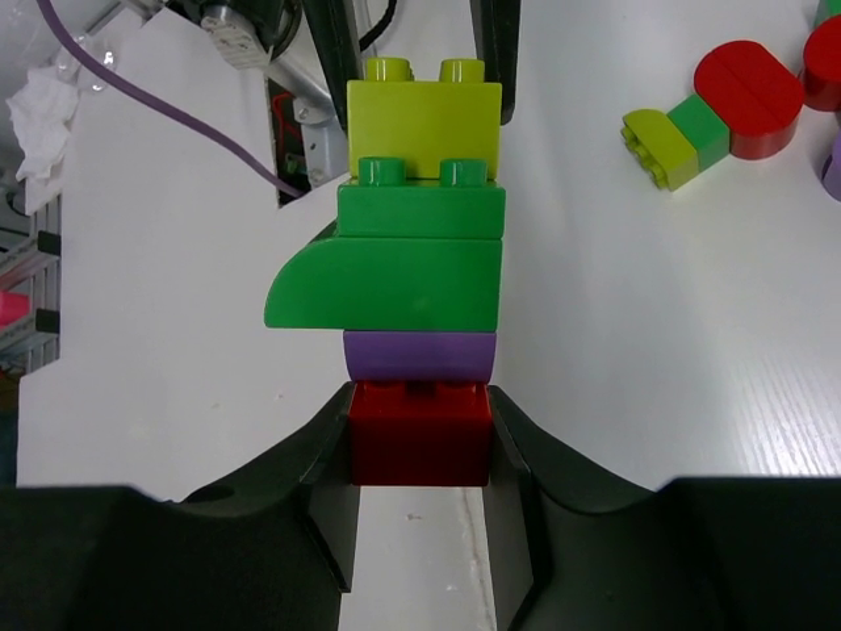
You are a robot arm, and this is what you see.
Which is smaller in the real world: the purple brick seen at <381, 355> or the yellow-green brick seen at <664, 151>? the purple brick
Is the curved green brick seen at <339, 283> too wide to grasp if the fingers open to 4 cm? no
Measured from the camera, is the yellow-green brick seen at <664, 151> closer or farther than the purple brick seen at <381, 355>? farther
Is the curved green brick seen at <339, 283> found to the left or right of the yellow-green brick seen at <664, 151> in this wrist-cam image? left
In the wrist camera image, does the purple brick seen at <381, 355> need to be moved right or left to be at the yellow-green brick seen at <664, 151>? right
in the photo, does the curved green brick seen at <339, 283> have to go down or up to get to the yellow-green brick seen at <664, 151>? up
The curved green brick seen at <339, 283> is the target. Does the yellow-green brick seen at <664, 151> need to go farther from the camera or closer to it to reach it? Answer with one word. closer
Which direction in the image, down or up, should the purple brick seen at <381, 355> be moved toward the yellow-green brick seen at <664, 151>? up
